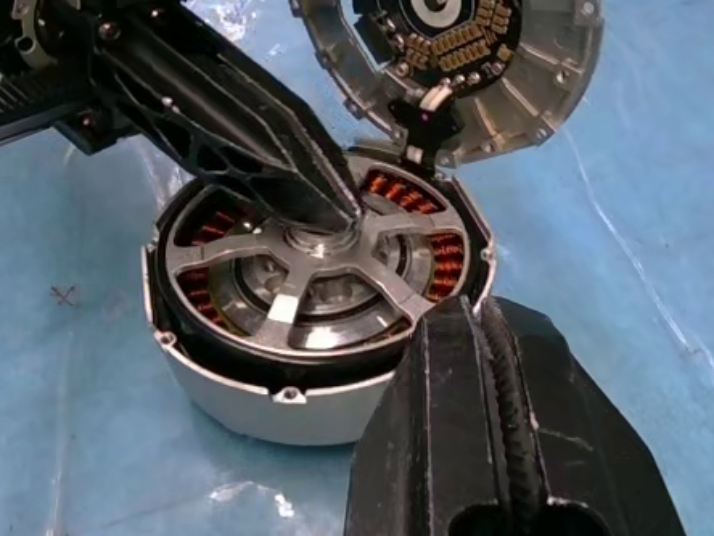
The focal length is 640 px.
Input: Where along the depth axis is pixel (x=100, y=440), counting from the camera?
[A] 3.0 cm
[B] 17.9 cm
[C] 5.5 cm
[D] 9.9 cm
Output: B
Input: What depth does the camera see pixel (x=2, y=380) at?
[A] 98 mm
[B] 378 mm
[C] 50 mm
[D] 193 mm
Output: D
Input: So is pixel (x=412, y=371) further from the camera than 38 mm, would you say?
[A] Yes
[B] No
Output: A
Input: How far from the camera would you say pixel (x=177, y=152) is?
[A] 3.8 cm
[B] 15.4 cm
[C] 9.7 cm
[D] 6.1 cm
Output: B
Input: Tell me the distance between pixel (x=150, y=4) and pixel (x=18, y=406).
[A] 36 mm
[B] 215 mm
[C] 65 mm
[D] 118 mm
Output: D
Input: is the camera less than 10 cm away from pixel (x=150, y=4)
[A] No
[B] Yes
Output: A
